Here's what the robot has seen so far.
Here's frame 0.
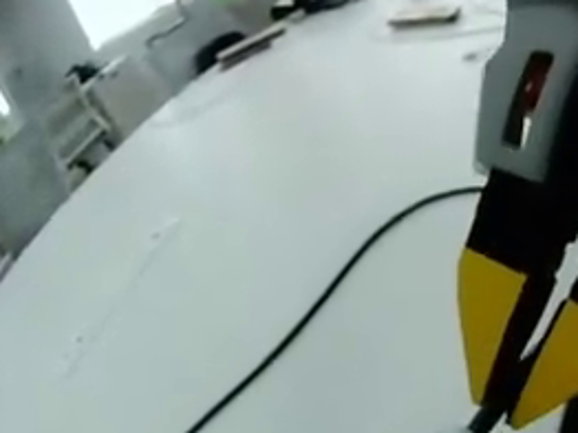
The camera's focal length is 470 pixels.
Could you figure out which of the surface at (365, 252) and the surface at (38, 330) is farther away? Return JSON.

{"estimate": "surface at (38, 330)"}

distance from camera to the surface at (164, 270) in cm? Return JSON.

{"estimate_cm": 62.9}

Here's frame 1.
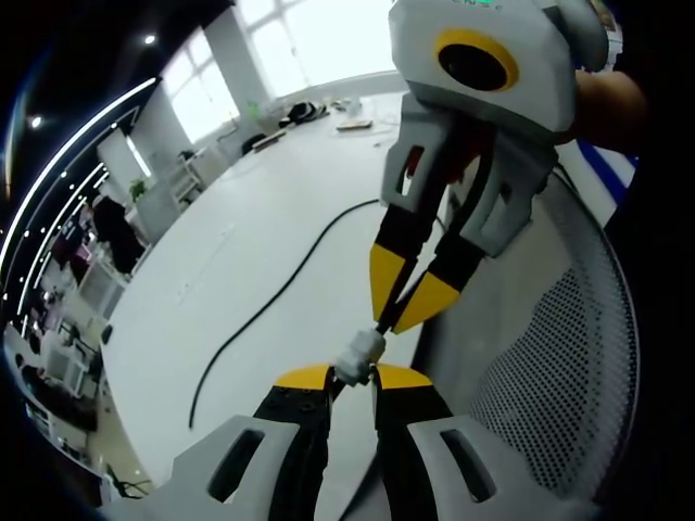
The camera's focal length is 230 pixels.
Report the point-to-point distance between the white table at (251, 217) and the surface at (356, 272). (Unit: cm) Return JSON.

{"estimate_cm": 42.3}

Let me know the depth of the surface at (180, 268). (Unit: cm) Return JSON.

{"estimate_cm": 59.4}

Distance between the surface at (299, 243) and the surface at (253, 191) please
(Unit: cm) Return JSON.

{"estimate_cm": 42.8}

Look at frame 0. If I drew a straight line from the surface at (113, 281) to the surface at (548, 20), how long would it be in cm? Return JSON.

{"estimate_cm": 68.7}

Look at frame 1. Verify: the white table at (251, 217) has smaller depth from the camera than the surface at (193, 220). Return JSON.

{"estimate": true}

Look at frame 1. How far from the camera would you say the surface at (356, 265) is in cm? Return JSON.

{"estimate_cm": 41.0}

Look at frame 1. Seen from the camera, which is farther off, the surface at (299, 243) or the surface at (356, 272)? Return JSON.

{"estimate": "surface at (299, 243)"}

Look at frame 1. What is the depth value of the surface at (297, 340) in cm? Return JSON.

{"estimate_cm": 34.3}

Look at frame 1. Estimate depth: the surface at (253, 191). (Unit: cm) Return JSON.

{"estimate_cm": 76.7}

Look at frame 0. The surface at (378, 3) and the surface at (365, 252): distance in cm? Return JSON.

{"estimate_cm": 109.2}

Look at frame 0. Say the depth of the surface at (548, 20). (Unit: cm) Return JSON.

{"estimate_cm": 10.0}

